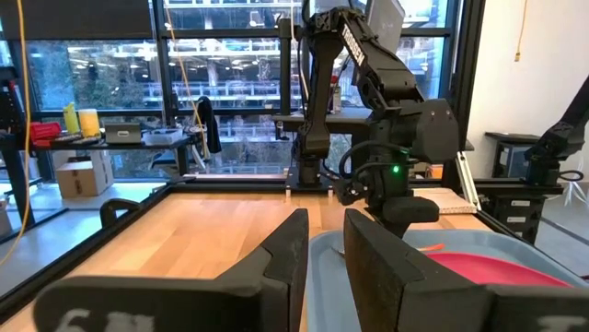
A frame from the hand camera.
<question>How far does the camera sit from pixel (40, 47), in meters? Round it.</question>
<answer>Approximately 3.2 m.</answer>
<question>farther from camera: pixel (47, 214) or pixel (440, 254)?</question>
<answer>Probably pixel (47, 214).</answer>
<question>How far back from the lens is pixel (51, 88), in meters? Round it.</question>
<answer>3.3 m.</answer>
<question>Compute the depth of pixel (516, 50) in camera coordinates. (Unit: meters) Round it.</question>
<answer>Somewhere near 2.8 m.</answer>
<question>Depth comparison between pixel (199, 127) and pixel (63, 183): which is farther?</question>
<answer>That's pixel (63, 183).</answer>
